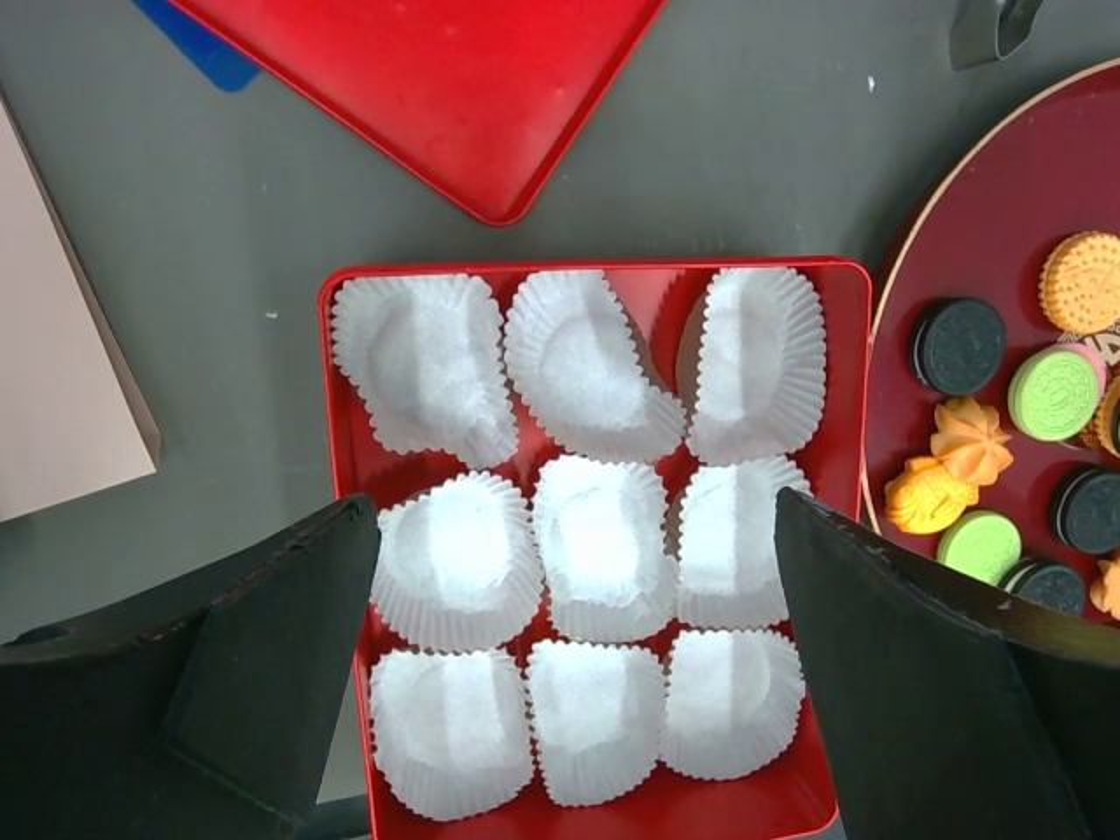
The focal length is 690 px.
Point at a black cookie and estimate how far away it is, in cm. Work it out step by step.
Location: (958, 345)
Endpoints: (959, 298), (959, 394)
Apparent size = 394 - 298 = 96 px
Real size ≈ 4.5 cm
Depth = focal length · real size / apparent size = 690 · 4.5 / 96 = 32.3 cm
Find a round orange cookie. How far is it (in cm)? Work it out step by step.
Location: (1078, 293)
Endpoints: (1079, 235), (1079, 333)
Apparent size = 333 - 235 = 98 px
Real size ≈ 4.6 cm
Depth = focal length · real size / apparent size = 690 · 4.6 / 98 = 32.4 cm
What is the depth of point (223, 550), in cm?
28.9
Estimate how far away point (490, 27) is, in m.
0.267
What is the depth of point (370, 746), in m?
0.280
